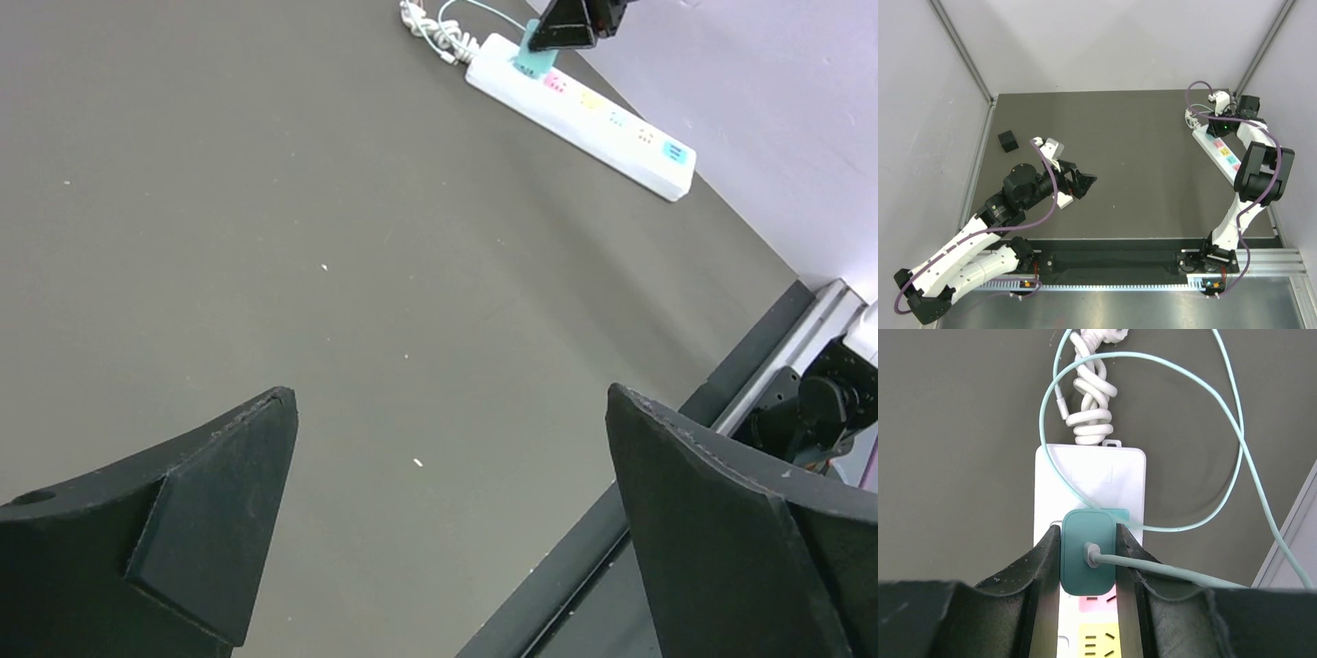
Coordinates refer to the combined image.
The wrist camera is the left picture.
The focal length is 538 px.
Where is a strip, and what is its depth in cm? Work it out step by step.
Location: (604, 122)
Opposite edges: (478, 55), (690, 180)
Apparent span = sqrt((690 - 478)^2 + (180 - 55)^2) = 246 px
Actual span ≈ 29.8 cm
Depth = focal length * actual span / apparent span = 538 * 29.8 / 246 = 65.2 cm
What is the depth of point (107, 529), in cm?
7.0
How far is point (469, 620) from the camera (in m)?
0.38
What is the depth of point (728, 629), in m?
0.08
